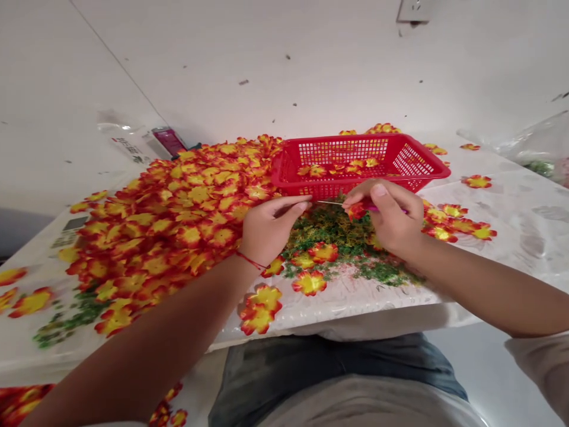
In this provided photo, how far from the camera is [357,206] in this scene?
213 mm

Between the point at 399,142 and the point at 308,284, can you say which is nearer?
the point at 308,284

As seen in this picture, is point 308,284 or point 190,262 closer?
point 308,284

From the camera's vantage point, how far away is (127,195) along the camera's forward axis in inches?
19.30

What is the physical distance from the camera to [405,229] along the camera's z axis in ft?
0.614

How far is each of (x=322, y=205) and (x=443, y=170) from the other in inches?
9.71

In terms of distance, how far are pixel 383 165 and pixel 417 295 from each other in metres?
0.429

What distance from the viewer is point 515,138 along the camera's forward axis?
64.1cm

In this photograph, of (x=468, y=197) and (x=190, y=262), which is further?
(x=468, y=197)

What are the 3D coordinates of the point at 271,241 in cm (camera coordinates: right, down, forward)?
(-1.6, 5.3, 27.2)

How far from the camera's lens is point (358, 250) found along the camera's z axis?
0.308 meters

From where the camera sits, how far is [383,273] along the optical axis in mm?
277

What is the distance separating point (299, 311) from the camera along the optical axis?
0.881ft

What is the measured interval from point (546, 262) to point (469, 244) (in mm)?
115

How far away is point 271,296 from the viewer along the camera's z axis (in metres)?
0.289

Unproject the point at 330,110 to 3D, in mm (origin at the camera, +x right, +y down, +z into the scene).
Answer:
(159, -471, 612)

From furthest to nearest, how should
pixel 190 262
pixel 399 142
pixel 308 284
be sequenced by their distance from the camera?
1. pixel 399 142
2. pixel 190 262
3. pixel 308 284

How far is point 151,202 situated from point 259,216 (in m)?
0.285

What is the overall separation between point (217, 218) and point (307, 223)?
0.161m

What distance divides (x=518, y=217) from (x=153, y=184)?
2.599 feet

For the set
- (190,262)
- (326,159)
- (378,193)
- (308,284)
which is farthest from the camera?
(326,159)

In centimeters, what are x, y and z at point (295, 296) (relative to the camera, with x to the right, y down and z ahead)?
(1.9, 16.5, 28.1)

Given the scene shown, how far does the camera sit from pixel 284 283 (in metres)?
0.301
